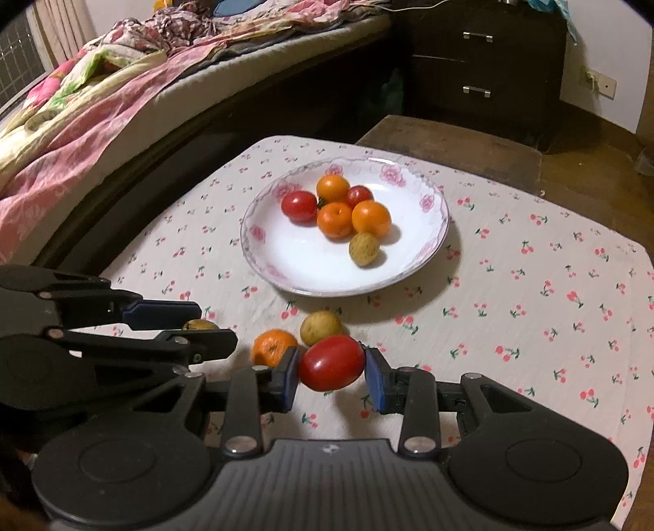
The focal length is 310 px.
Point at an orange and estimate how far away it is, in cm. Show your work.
Position in the image: (371, 216)
Edge pixels: (351, 213), (390, 223)
Size in pixels = sqrt((390 - 351)^2 + (223 - 213)^2) = 40 px
Real size ≈ 3.5 cm
Distance from the camera = focal length * real size / size in pixels = 310 * 3.5 / 40 = 27.1 cm
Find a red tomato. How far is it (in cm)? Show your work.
Position in the image: (334, 362)
Edge pixels: (318, 342), (344, 387)
Size in pixels = sqrt((344 - 318)^2 + (387 - 342)^2) = 52 px
Real size ≈ 2.4 cm
Distance from the camera = focal length * real size / size in pixels = 310 * 2.4 / 52 = 14.3 cm
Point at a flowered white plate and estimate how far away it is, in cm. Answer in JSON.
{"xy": [296, 259], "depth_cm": 27.3}
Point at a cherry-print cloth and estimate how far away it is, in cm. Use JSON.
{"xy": [534, 297], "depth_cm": 21.3}
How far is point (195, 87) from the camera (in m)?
0.35
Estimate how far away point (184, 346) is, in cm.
12.9
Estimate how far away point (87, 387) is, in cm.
7.0
